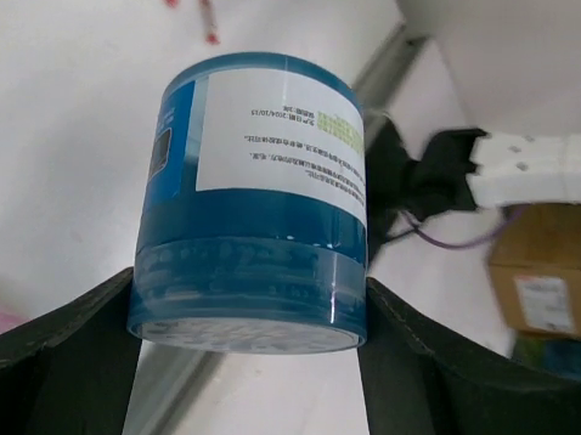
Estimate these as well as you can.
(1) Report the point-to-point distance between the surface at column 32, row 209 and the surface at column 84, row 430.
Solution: 268 millimetres.
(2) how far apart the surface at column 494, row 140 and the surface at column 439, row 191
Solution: 73 millimetres.
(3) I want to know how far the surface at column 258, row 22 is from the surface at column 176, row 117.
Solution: 406 millimetres.
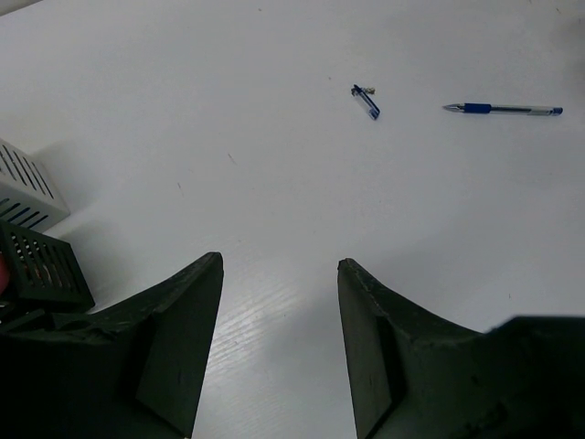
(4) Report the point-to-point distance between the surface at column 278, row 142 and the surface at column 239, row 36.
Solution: 155 millimetres.
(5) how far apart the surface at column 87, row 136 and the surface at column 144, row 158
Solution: 75 millimetres.
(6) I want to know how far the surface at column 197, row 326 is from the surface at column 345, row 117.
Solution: 349 millimetres.
